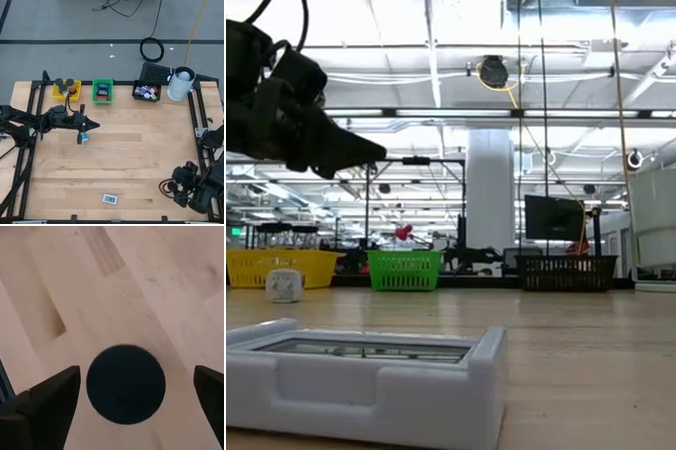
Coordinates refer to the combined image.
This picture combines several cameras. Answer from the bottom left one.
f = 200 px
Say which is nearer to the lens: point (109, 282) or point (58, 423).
Point (58, 423).

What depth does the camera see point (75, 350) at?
22.7 cm.

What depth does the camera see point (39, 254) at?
24.9 cm.

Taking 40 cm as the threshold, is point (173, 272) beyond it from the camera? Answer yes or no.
No.

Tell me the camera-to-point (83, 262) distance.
23.6 cm.

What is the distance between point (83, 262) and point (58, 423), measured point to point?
19.8 cm.

